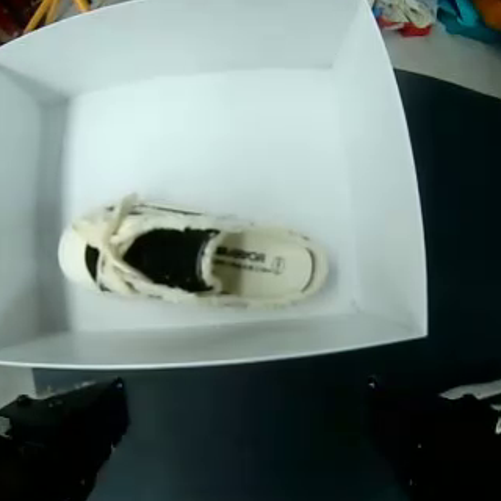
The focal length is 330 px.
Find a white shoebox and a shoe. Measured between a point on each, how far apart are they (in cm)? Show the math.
White shoebox: at (246, 102), depth: about 34.0 cm
Shoe: at (132, 248), depth: about 28.9 cm
Gap in the image plane: about 19.8 cm
Depth gap = 34.0 - 28.9 = 5.1 cm
Distance = sqrt(gap in the image plane^2 + depth gap^2) = sqrt(19.8^2 + 5.1^2) = 20.4 cm
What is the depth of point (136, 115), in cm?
33.8
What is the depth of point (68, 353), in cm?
23.9
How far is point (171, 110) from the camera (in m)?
0.34
